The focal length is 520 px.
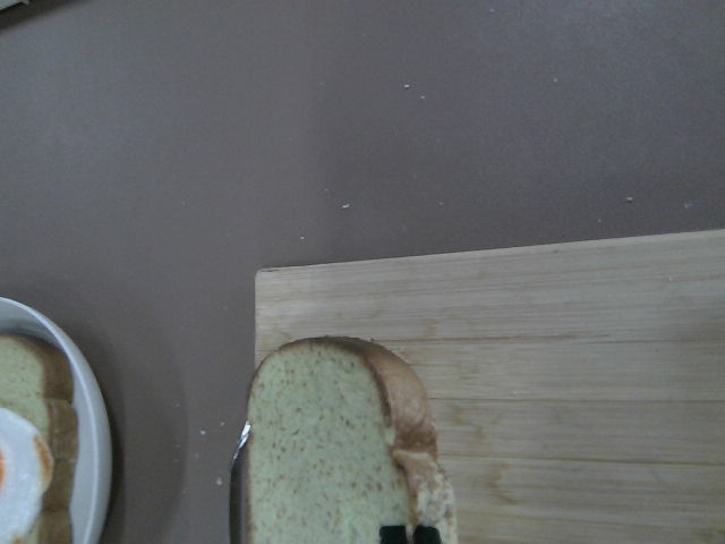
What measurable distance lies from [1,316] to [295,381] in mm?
255

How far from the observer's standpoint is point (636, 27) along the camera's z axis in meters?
0.24

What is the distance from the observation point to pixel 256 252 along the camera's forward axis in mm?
289

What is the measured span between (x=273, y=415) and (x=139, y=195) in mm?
206

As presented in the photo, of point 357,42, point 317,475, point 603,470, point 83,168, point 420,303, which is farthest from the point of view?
point 83,168

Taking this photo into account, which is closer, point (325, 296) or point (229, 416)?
point (325, 296)

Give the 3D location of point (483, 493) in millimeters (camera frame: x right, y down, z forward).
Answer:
(50, 93, 218)

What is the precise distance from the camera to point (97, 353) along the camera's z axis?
0.32 meters

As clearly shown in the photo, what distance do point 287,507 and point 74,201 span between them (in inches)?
10.56

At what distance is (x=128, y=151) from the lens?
0.33 m

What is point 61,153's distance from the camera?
0.35 m

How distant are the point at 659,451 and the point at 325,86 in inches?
9.27

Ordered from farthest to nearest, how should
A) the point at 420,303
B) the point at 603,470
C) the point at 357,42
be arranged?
the point at 357,42 → the point at 420,303 → the point at 603,470

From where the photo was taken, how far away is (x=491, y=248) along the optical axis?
246 mm

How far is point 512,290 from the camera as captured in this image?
226mm

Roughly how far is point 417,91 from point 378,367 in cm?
17.2

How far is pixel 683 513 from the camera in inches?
7.67

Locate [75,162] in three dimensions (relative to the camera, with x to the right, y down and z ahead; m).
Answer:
(-0.190, -0.071, 0.344)

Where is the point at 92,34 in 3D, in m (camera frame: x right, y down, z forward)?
(-0.186, -0.161, 0.357)

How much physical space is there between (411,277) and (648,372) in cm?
10.3

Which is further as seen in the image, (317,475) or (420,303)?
(420,303)

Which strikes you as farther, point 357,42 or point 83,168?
point 83,168

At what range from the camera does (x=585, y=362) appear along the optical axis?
212 millimetres
